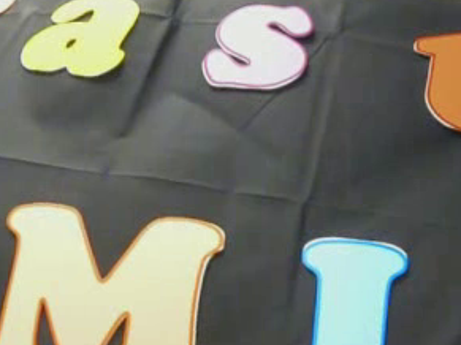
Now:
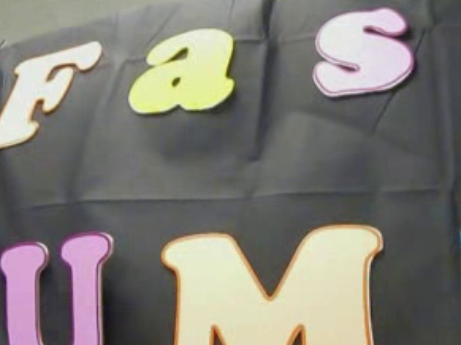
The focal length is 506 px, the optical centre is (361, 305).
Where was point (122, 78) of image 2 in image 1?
[24, 30]
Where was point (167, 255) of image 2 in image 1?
[12, 219]
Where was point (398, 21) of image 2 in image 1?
[305, 22]
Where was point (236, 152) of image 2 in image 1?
[106, 126]
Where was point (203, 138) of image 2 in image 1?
[79, 105]
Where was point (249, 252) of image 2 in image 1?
[92, 230]
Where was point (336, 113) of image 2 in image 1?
[214, 104]
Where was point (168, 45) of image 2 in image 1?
[77, 4]
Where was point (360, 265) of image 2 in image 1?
[197, 262]
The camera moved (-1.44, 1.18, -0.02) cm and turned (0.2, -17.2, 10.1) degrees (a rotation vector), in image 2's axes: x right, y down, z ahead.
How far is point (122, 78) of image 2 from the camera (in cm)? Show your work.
In image 1: (24, 30)
Lens distortion: too large to triangulate
Estimated depth ≈ 44.0 cm
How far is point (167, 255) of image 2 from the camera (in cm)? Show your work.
In image 1: (12, 219)
Lens distortion: too large to triangulate
Estimated depth ≈ 38.5 cm
